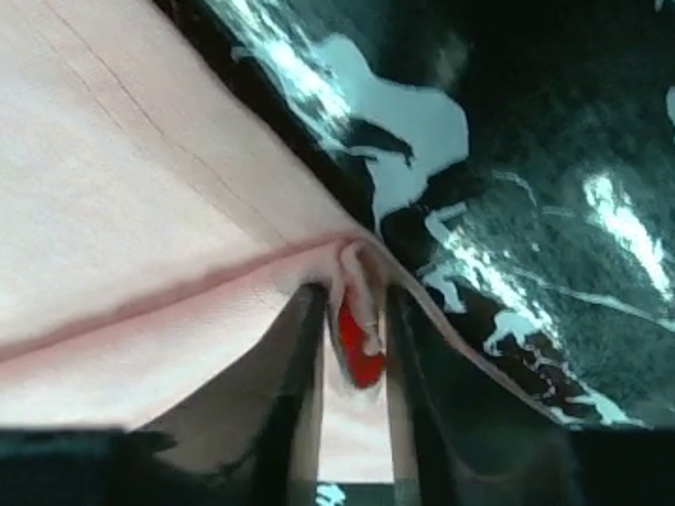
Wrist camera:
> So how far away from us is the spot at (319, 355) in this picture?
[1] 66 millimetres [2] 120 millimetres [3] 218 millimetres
2
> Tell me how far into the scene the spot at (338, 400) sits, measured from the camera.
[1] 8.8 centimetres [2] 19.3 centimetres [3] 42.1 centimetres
2
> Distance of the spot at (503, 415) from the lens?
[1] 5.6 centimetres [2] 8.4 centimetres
2
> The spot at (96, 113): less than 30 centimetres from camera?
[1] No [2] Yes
2
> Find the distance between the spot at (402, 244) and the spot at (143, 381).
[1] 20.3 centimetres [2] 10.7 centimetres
2
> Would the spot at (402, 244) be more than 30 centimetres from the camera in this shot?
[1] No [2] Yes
1
